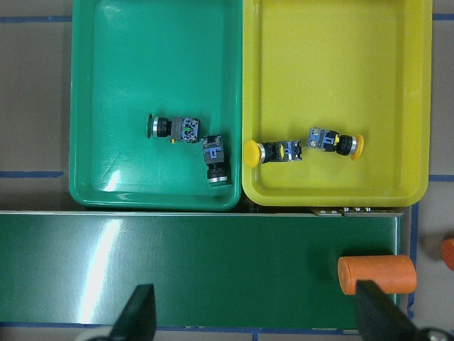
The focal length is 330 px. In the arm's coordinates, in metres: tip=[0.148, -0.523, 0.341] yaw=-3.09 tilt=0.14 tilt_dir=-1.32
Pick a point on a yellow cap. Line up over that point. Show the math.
Yellow cap: pixel (251, 152)
Going straight down, the gripper lands at: (244, 219)
Error right in the picture: about 0.012 m
Error up in the picture: about 0.090 m
Picture right, in the arm's axes = (cos(yaw), sin(yaw)) = (cos(-3.09), sin(-3.09)) = (-0.999, -0.052)
Picture up, in the arm's axes = (-sin(yaw), cos(yaw)) = (0.052, -0.999)
Move = error right * picture right + error up * picture up = 0.012 * (-0.999, -0.052) + 0.090 * (0.052, -0.999) = (-0.007, -0.091) m
Target = tip + move = (0.148, -0.523) + (-0.007, -0.091) = (0.141, -0.614) m
Length of the move = sqrt((-0.007)^2 + (-0.091)^2) = 0.091 m
Lined up before the move (within 0.02 m)? 0.091 >= 0.02, so no
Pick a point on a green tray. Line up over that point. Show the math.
Green tray: pixel (163, 58)
Going straight down, the gripper lands at: (244, 219)
Error right in the picture: about -0.116 m
Error up in the picture: about 0.237 m
Picture right, in the arm's axes = (cos(yaw), sin(yaw)) = (cos(-3.09), sin(-3.09)) = (-0.999, -0.052)
Picture up, in the arm's axes = (-sin(yaw), cos(yaw)) = (0.052, -0.999)
Move = error right * picture right + error up * picture up = -0.116 * (-0.999, -0.052) + 0.237 * (0.052, -0.999) = (0.128, -0.231) m
Target = tip + move = (0.148, -0.523) + (0.128, -0.231) = (0.276, -0.754) m
Length of the move = sqrt(0.128^2 + (-0.231)^2) = 0.264 m
Lined up before the move (within 0.02 m)? 0.264 >= 0.02, so no
